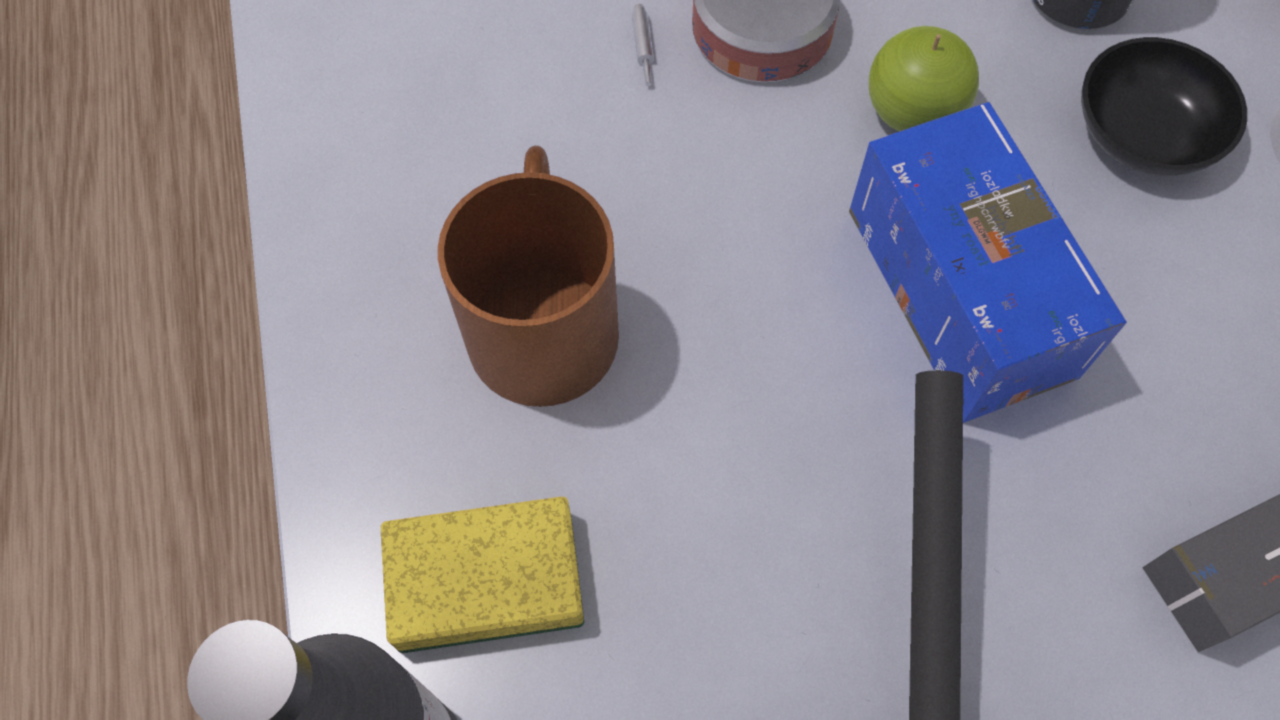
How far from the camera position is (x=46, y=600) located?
1.392m

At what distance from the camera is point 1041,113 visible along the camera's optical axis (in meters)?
0.678

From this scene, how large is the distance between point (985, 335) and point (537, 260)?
233 millimetres

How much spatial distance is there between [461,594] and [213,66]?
4.623 feet

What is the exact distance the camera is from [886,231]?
608 millimetres

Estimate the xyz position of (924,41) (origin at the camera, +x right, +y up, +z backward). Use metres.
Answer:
(0.154, 0.172, -0.632)

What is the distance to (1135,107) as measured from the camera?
2.214 ft

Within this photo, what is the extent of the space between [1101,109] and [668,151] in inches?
9.87

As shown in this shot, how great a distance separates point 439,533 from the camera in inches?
21.62

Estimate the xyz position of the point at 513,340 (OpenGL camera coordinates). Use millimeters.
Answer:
(-58, 9, -533)

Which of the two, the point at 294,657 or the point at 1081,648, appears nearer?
the point at 294,657

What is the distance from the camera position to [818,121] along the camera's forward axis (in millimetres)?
677

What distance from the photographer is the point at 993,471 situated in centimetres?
58.8

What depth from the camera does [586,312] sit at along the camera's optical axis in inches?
20.91

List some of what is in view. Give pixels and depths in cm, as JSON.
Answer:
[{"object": "bowl", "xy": [1163, 106], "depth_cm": 67.5}, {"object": "sponge", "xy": [480, 575], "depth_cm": 54.1}]

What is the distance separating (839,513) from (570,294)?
7.18 inches

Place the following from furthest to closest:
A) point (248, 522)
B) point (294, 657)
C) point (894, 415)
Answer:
point (248, 522) > point (894, 415) > point (294, 657)

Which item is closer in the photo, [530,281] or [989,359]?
[989,359]
